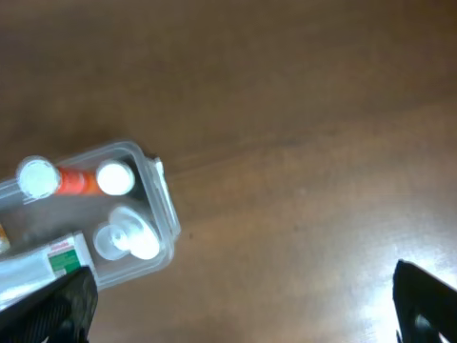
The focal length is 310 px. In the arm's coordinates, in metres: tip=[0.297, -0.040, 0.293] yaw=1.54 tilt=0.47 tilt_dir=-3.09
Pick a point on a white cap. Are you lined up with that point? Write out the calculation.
White cap: at (115, 177)
Where the gripper would land: (242, 206)
Offset right in the picture ≈ -0.119 m
Offset up in the picture ≈ 0.034 m
Picture right, in the arm's axes = (cos(yaw), sin(yaw)) = (cos(1.54), sin(1.54)) = (0.031, 1.000)
Picture up, in the arm's axes = (-sin(yaw), cos(yaw)) = (-1.000, 0.031)
Move = offset right × picture right + offset up × picture up = -0.119 × (0.031, 1.000) + 0.034 × (-1.000, 0.031) = (-0.038, -0.118) m
New position = tip + move = (0.297, -0.040) + (-0.038, -0.118) = (0.259, -0.158) m
Length of the move = √((-0.038)² + (-0.118)²) = 0.124 m
Lined up (within 0.02 m)? 0.124 ≥ 0.02, so no
